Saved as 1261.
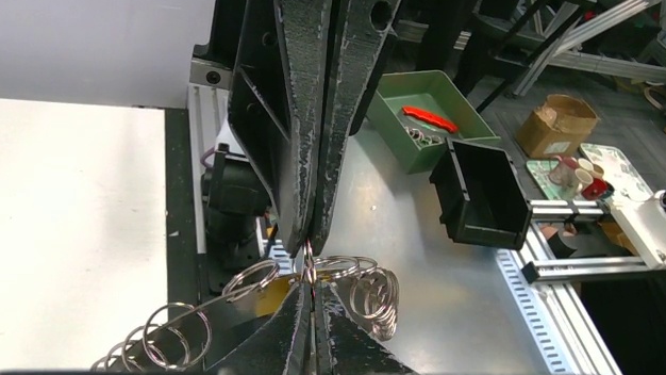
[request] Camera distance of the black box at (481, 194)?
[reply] 79 cm
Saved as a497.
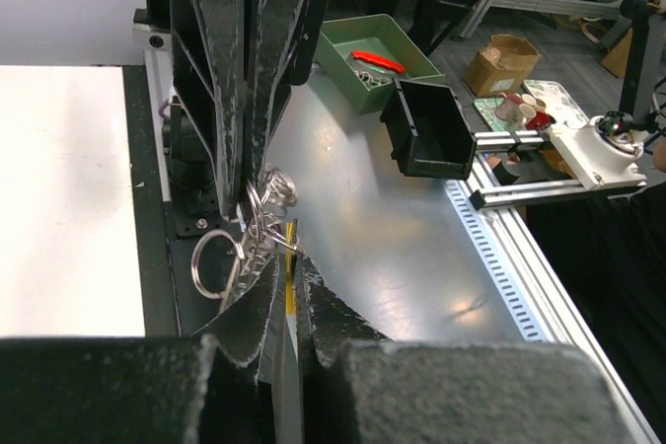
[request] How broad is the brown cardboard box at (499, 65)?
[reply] 40 cm
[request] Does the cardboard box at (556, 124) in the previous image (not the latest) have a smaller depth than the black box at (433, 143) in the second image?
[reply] no
